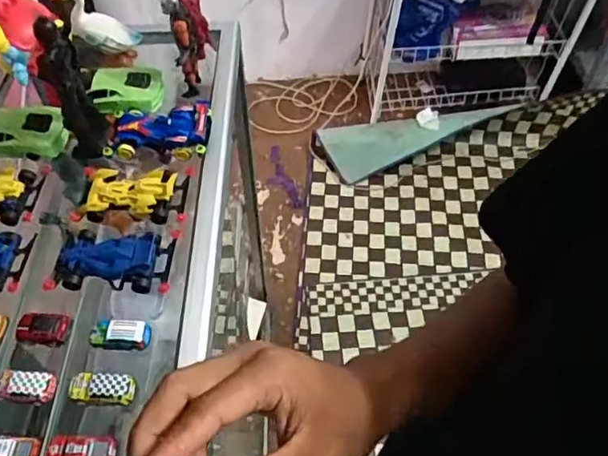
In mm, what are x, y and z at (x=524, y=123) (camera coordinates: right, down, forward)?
(848, -407, 2181)

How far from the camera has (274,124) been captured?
2.362 meters

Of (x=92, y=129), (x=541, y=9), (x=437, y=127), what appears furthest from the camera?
(x=437, y=127)

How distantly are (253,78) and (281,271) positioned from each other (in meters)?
1.000

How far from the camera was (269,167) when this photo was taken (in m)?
2.435

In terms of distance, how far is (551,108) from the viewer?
2121 mm

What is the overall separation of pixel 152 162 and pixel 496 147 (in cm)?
181.4

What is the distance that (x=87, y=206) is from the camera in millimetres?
668

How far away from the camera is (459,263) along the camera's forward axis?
1.947m

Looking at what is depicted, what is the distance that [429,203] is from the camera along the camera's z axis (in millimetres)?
2052

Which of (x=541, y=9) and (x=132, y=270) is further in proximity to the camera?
(x=541, y=9)

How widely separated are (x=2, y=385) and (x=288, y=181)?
5.433 ft

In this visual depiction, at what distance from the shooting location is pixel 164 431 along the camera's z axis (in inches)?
11.38

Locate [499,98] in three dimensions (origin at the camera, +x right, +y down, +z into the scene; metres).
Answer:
(0.750, -0.504, 2.161)

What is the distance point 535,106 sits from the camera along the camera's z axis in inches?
84.10

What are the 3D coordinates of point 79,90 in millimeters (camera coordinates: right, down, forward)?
(-296, -181, 699)

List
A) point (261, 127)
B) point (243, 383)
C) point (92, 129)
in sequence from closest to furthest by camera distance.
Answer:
point (243, 383)
point (92, 129)
point (261, 127)

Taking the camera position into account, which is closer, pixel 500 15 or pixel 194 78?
pixel 194 78

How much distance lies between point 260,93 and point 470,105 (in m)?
0.924

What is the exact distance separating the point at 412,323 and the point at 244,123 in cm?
94.8

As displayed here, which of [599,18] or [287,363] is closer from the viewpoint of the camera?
[287,363]

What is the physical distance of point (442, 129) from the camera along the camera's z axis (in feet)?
6.830

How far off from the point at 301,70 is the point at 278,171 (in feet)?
2.226
